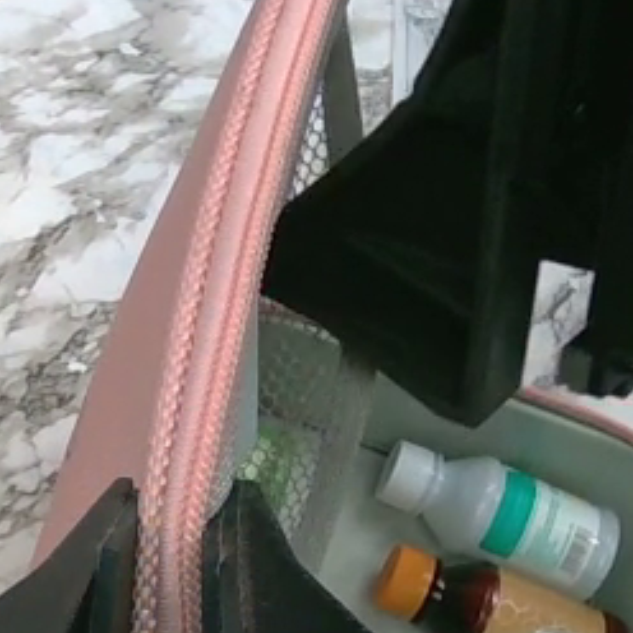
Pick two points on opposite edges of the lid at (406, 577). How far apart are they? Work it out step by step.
Actual span ≈ 2.8 cm
Endpoints: (391, 613), (419, 550)
Span in the image = √((419 − 391)² + (613 − 550)²) = 69 px
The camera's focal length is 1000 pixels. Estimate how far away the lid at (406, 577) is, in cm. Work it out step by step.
Distance from the camera = focal length × actual span / span in the image = 1000 × 2.8 / 69 = 40.6 cm
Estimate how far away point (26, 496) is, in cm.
43.6
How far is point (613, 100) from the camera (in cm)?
17.4
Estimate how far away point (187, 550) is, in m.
0.120
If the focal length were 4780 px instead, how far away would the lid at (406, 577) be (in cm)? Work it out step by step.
Distance from the camera = focal length × actual span / span in the image = 4780 × 2.8 / 69 = 194.0 cm
